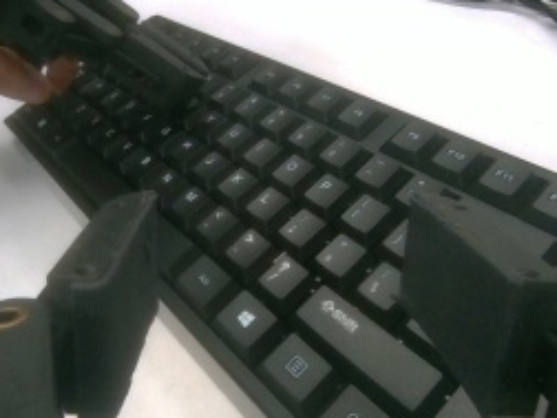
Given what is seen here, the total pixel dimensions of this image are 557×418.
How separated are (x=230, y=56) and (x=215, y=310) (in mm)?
153

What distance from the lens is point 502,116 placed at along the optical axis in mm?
226

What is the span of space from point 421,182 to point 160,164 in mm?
115

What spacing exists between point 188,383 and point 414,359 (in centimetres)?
7.9

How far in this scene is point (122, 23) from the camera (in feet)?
0.73

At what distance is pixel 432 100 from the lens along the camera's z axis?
243 millimetres

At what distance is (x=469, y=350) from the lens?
0.270 feet

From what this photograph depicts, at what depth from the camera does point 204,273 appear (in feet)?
0.58

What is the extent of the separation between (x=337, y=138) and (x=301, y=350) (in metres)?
0.10

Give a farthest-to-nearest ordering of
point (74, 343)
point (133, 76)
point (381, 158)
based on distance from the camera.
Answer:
point (133, 76) > point (381, 158) > point (74, 343)

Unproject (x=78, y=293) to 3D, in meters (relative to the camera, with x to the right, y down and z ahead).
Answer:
(-0.027, 0.012, 0.064)

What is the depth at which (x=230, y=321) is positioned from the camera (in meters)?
0.16

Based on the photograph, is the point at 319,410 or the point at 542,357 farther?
the point at 319,410

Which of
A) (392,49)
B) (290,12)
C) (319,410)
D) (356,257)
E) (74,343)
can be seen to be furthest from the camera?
(290,12)

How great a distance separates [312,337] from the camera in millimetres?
156

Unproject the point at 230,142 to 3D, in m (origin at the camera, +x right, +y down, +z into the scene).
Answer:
(-0.022, -0.031, 0.219)

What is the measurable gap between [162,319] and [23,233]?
0.342 ft

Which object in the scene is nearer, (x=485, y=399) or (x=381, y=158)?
(x=485, y=399)

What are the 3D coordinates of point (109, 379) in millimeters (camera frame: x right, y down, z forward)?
(-25, 25, 69)

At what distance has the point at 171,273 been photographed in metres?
0.18

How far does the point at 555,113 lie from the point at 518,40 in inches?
2.37

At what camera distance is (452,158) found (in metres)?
0.19
